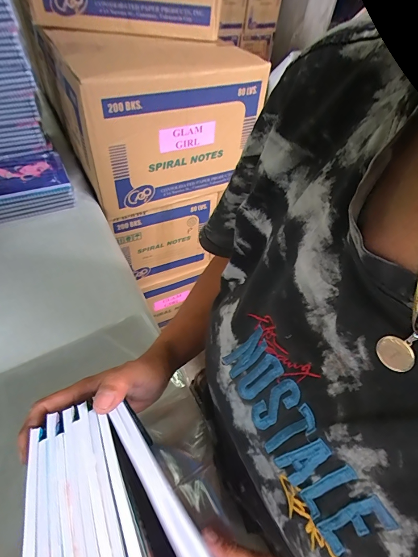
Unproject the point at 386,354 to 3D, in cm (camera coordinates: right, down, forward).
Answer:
(8.7, 3.7, 15.4)

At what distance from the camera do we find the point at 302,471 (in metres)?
0.192

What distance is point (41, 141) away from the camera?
749 millimetres

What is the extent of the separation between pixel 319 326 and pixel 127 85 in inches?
22.73

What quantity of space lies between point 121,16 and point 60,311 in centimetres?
64.7

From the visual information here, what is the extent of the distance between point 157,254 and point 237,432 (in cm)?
74.1

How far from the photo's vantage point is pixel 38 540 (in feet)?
0.628

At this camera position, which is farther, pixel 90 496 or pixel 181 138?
pixel 181 138

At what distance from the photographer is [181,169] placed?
0.742 metres

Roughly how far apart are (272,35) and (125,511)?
110.91 inches

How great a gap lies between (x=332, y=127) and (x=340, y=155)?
0.022m

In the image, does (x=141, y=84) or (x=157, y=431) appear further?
(x=141, y=84)

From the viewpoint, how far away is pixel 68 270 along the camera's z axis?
580 millimetres

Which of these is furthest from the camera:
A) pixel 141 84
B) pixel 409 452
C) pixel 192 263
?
pixel 192 263

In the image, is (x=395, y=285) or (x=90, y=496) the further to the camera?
(x=90, y=496)

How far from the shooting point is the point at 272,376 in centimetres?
21.3

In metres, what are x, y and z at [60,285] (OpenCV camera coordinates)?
(-0.263, 0.013, 0.558)

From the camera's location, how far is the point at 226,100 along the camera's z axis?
67.8cm

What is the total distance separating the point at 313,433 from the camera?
0.181m

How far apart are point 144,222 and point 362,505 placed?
0.762 metres

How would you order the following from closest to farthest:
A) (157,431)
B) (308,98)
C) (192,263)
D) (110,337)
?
(308,98) → (157,431) → (110,337) → (192,263)

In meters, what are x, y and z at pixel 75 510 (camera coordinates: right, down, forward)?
(-0.085, 0.148, 0.200)

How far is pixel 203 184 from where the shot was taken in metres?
0.809
